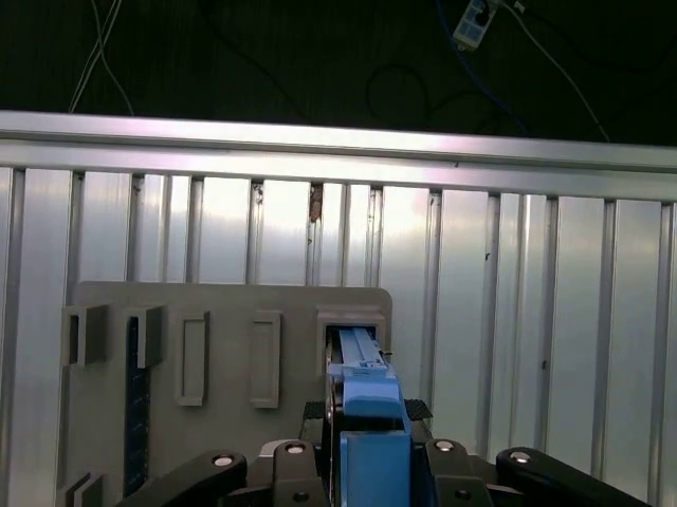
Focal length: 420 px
Question: From this vantage point, how far off is point (110,59)?
a: 1.115 meters
b: 0.629 meters
Answer: a

Question: Compare the depth of point (628,63) and point (60,375); which is closer to the camera?
a: point (628,63)
b: point (60,375)
Answer: b

Question: Say the depth of point (66,102).
a: 2.425 meters
b: 0.510 meters
c: 5.291 meters
d: 1.112 meters
Answer: d

Question: point (424,37) further from lens than point (572,211)
a: No
b: Yes
Answer: b

Question: please estimate depth for point (391,22)
a: 1.117 meters
b: 2.342 meters
c: 0.771 meters
d: 1.617 meters
Answer: a

